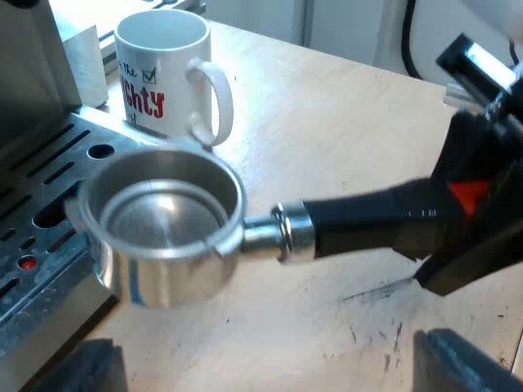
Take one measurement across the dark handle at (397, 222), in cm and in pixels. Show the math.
Real size ≈ 6.8 cm
Edge pixels: (315, 238), (461, 210)
Size in the image = √((461 − 315)² + (238 − 210)²) = 149 px
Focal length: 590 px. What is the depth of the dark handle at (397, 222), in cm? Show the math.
Depth = focal length × real size / size in the image = 590 × 6.8 / 149 = 26.9 cm
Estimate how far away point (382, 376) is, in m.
0.371
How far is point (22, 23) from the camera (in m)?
0.408
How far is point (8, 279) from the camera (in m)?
0.342
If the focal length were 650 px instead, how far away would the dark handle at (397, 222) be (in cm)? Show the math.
Depth = focal length × real size / size in the image = 650 × 6.8 / 149 = 29.7 cm
